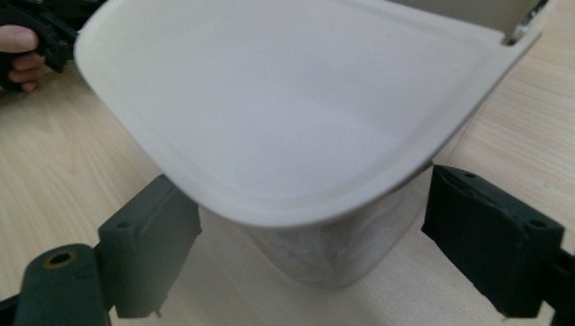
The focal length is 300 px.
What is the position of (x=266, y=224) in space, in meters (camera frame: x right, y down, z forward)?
(-0.005, 0.016, 0.078)

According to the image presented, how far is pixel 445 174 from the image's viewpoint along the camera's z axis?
3.47 inches

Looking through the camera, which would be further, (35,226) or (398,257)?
(35,226)

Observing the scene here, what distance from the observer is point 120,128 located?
26.5 centimetres

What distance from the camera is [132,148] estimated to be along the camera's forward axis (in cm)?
24.7

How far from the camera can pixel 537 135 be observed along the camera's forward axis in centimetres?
20.3

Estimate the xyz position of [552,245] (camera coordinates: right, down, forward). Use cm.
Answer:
(5.8, 1.8, 6.4)

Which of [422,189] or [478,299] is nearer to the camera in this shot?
[478,299]

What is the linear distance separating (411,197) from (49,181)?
27.4 centimetres

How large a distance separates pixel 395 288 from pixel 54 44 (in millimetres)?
326

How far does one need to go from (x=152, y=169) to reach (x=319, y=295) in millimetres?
156

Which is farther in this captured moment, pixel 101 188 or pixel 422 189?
pixel 101 188

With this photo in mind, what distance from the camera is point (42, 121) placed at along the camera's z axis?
0.29 metres

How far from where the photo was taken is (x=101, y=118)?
27.6cm

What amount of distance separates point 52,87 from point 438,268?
1.315 ft

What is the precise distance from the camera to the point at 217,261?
180 millimetres

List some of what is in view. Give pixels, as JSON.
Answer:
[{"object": "clear tub", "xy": [324, 256]}]

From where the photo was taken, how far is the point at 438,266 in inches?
6.37
